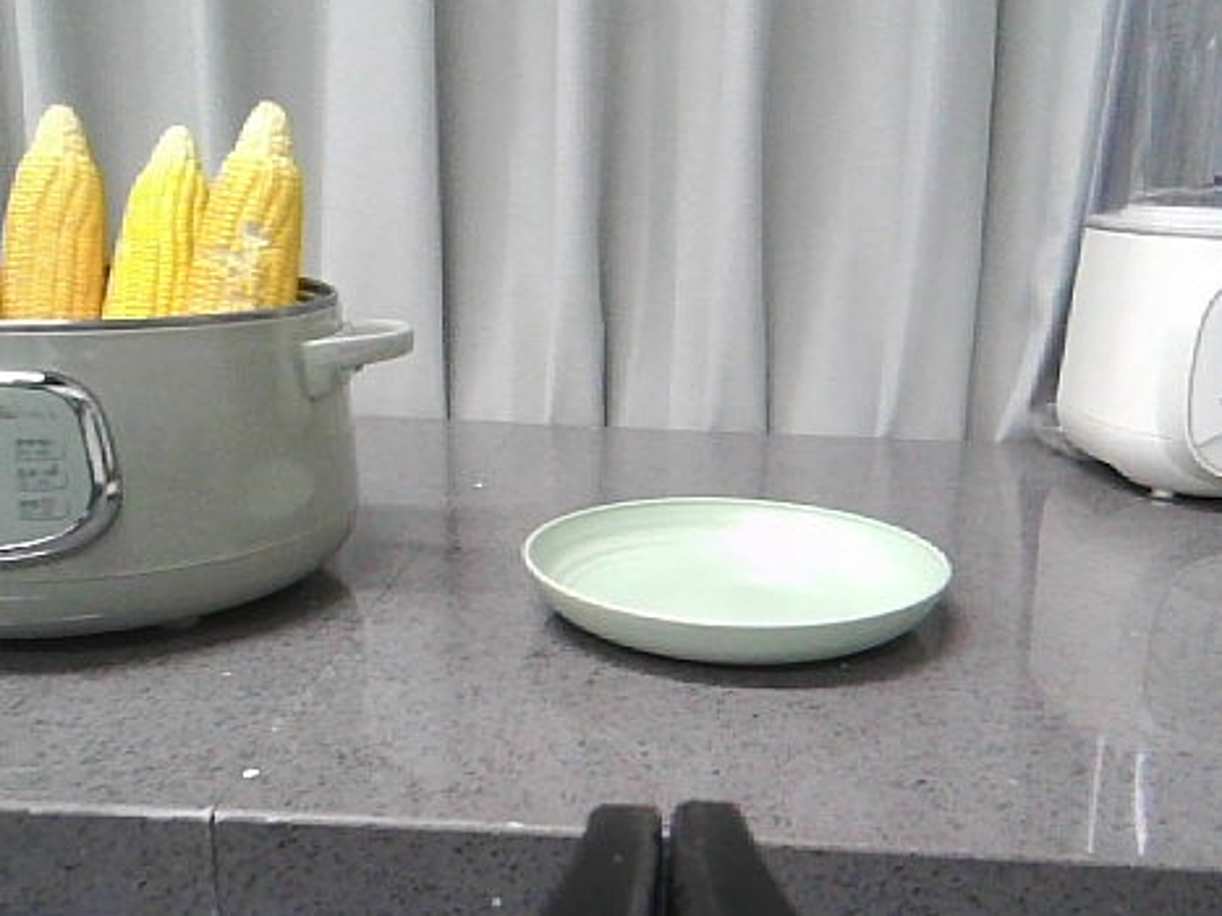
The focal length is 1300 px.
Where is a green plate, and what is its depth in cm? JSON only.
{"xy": [684, 577], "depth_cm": 62.4}
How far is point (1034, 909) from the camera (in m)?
0.410
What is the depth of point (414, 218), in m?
0.957
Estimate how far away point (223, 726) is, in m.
0.471
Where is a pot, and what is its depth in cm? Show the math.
Location: (45, 477)
Edge pixels: (119, 628), (122, 319)
Apparent size = √((122 - 119)² + (628 - 319)²) = 309 px
True size ≈ 12.1 cm
Distance = focal length × true size / apparent size = 1300 × 12.1 / 309 = 50.9 cm
